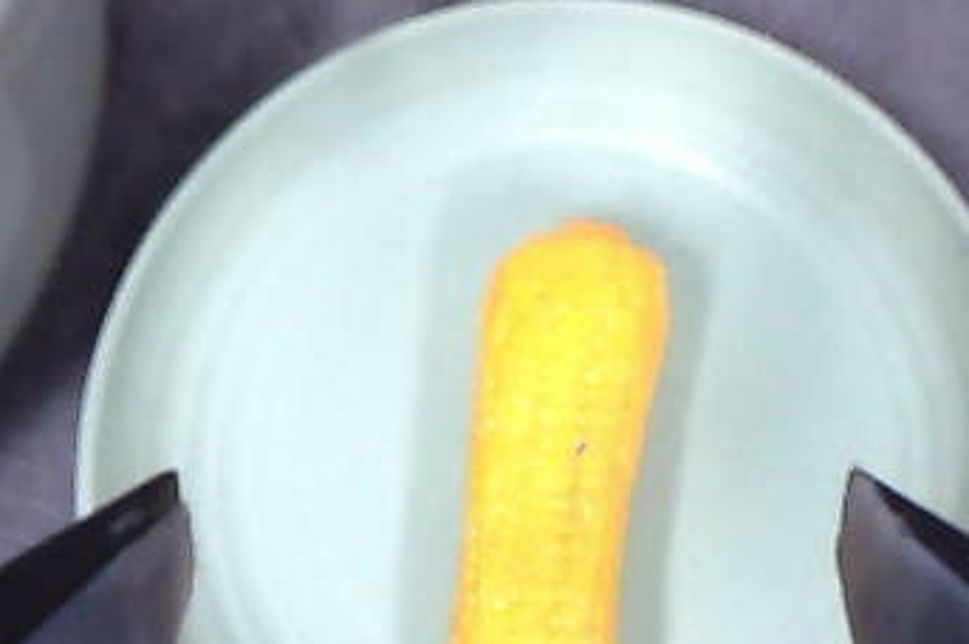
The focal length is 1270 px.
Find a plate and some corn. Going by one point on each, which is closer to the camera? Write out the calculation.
Plate: pixel (283, 360), depth ≈ 29.5 cm
Corn: pixel (580, 306), depth ≈ 25.7 cm
Depths: 25.7 < 29.5
Closer: corn
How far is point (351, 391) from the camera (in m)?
0.293
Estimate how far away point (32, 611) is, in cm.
9.7
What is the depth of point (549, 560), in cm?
24.5
